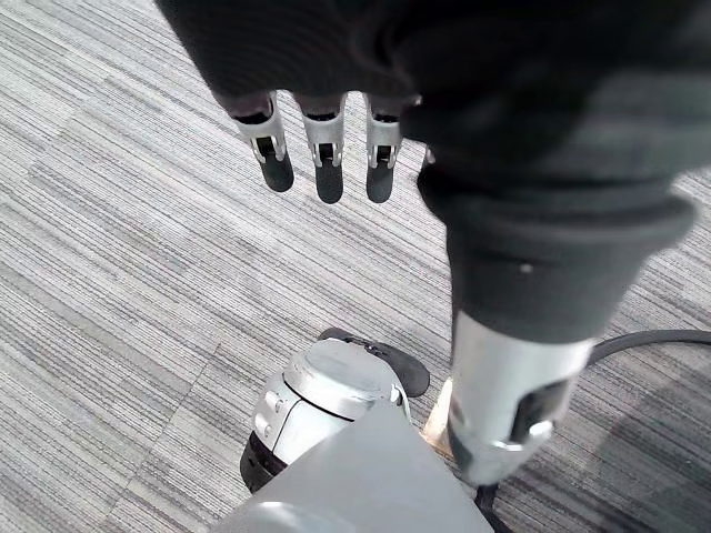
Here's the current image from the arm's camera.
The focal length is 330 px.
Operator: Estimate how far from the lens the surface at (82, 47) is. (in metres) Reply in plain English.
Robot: The z-distance from the camera to the surface at (82, 47) is 0.639 metres.
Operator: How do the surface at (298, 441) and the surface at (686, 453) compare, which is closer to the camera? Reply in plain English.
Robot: Depth-wise, of the surface at (298, 441) and the surface at (686, 453), the nearer is the surface at (298, 441).
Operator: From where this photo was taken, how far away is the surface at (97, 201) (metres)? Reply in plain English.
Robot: In camera coordinates, the surface at (97, 201) has a depth of 0.596 metres.
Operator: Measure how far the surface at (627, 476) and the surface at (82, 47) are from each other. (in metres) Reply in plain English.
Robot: A straight line from the surface at (627, 476) to the surface at (82, 47) would be 1.220 metres long.
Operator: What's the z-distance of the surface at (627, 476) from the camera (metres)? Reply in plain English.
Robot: From where the picture was taken, the surface at (627, 476) is about 0.508 metres away.
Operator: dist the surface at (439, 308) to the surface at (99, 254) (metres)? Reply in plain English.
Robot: The real-world distance between the surface at (439, 308) and the surface at (99, 254) is approximately 0.596 metres.
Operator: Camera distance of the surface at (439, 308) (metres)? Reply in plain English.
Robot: From the viewpoint of this photo, the surface at (439, 308) is 0.559 metres away.
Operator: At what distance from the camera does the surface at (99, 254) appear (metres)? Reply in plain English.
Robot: From where the picture was taken, the surface at (99, 254) is about 0.583 metres away.
